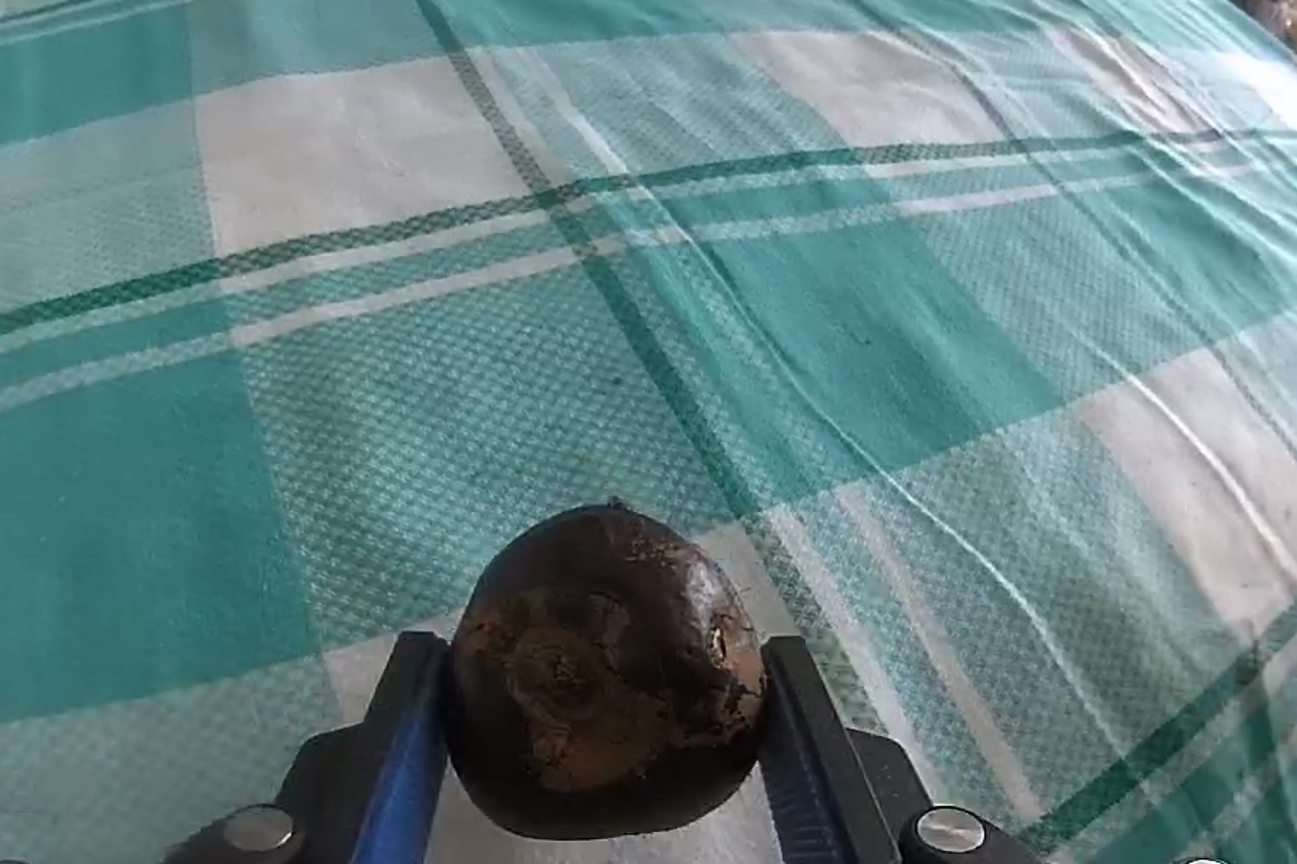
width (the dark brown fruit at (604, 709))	0.037 m.
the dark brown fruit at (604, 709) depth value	0.096 m.
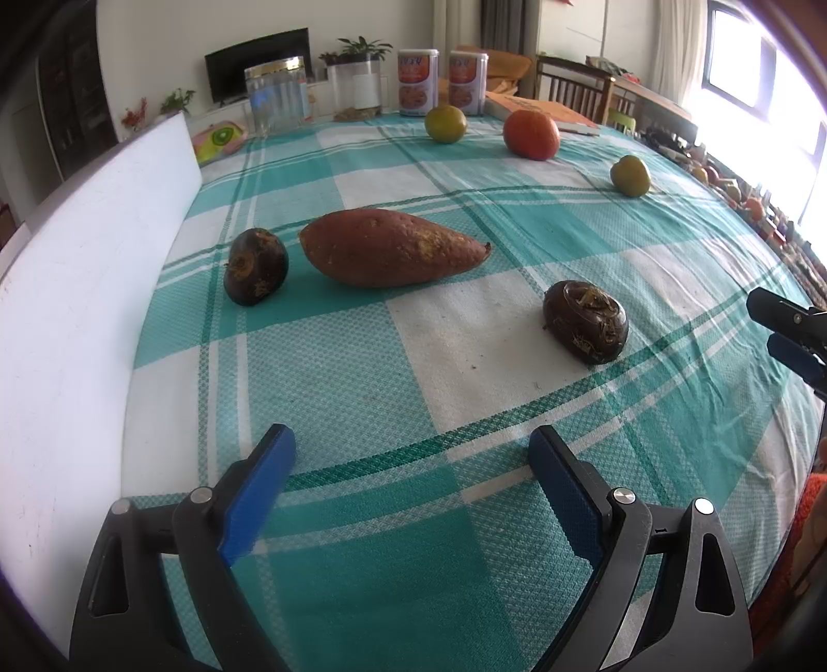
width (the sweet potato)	0.037 m.
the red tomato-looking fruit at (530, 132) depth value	0.274 m.
